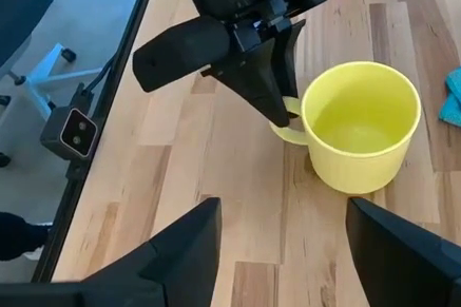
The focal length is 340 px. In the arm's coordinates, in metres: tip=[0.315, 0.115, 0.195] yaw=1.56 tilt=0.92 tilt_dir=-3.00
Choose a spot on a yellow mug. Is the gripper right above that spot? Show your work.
Yellow mug: pixel (358, 109)
Spot straight below the gripper: (317, 302)
Offset right in the picture ≈ 0.051 m
Offset up in the picture ≈ 0.147 m
Picture right, in the arm's axes = (cos(yaw), sin(yaw)) = (cos(1.56), sin(1.56)) = (0.011, 1.000)
Picture up, in the arm's axes = (-sin(yaw), cos(yaw)) = (-1.000, 0.011)
Move = offset right · picture right + offset up · picture up = 0.051 · (0.011, 1.000) + 0.147 · (-1.000, 0.011) = (-0.146, 0.053) m
New position = tip + move = (0.315, 0.115) + (-0.146, 0.053) = (0.169, 0.168) m
Distance to move = √((-0.146)² + 0.053²) = 0.155 m
Lined up (within 0.02 m)? 0.155 ≥ 0.02, so no
